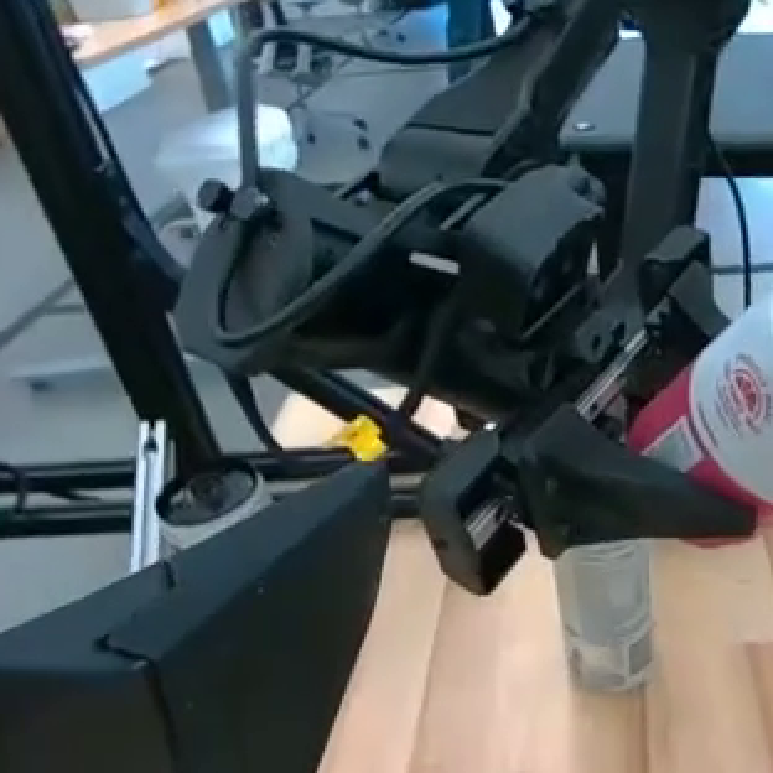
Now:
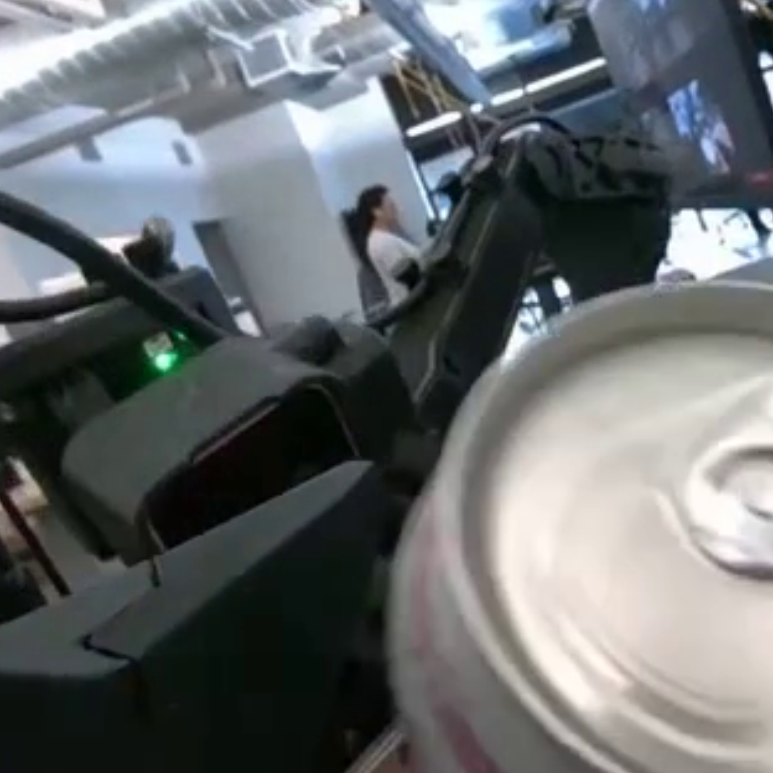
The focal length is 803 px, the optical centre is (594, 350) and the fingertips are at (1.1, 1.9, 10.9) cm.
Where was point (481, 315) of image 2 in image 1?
[569, 61]
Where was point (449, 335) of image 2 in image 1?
[540, 76]
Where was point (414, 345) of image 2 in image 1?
[507, 77]
